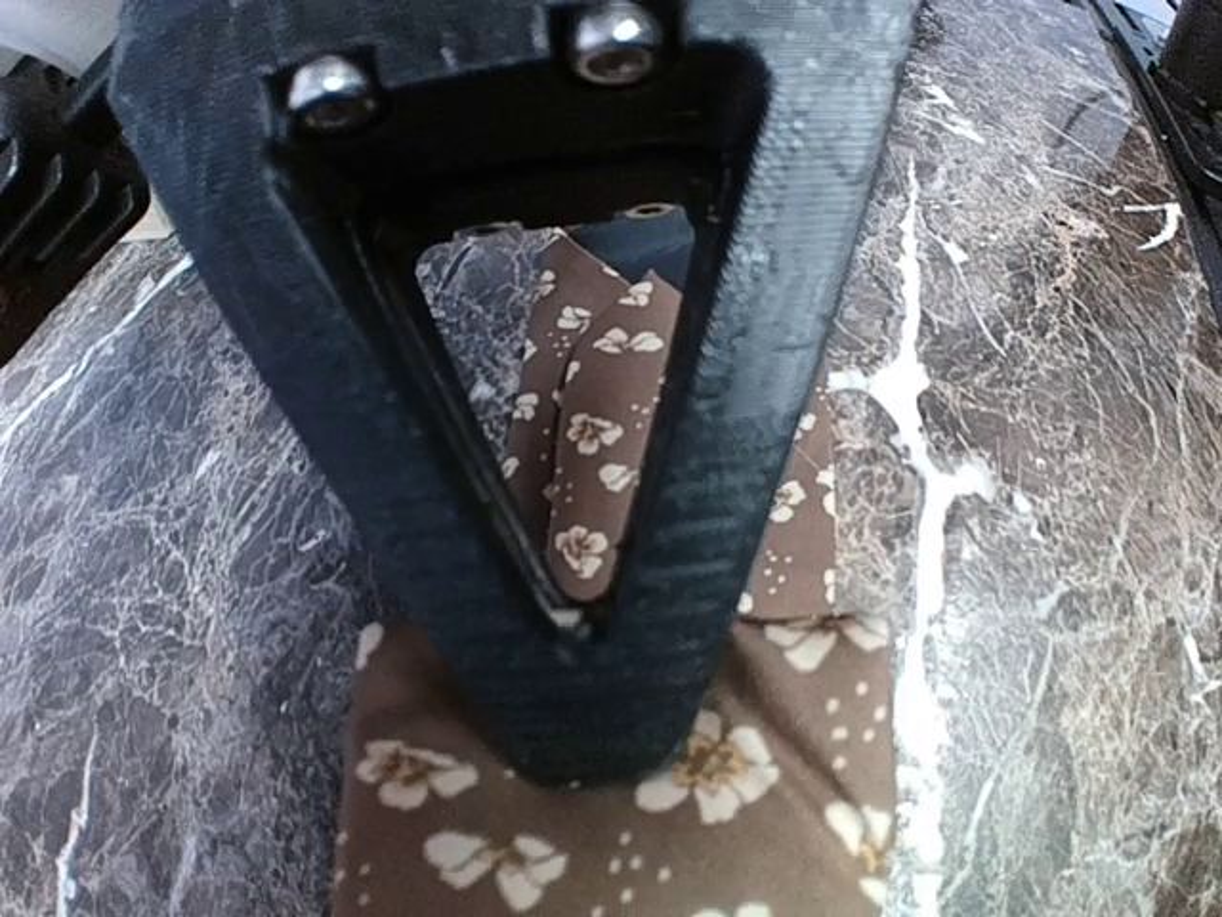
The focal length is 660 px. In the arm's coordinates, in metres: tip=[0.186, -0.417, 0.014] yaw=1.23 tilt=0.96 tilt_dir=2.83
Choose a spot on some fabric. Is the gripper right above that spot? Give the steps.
Fabric: pixel (770, 816)
Where the gripper would land: (610, 808)
Offset right in the picture ≈ 0.018 m
Offset up in the picture ≈ -0.002 m
Picture right, in the arm's axes = (cos(yaw), sin(yaw)) = (cos(1.23), sin(1.23)) = (0.334, 0.942)
Picture up, in the arm's axes = (-sin(yaw), cos(yaw)) = (-0.942, 0.334)
Move = offset right · picture right + offset up · picture up = 0.018 · (0.334, 0.942) + (-0.002) · (-0.942, 0.334) = (0.008, 0.016) m
Target = tip + move = (0.186, -0.417) + (0.008, 0.016) = (0.194, -0.401) m
Distance to move = √(0.008² + 0.016²) = 0.018 m
Lined up (within 0.02 m)? 0.018 < 0.02, so yes
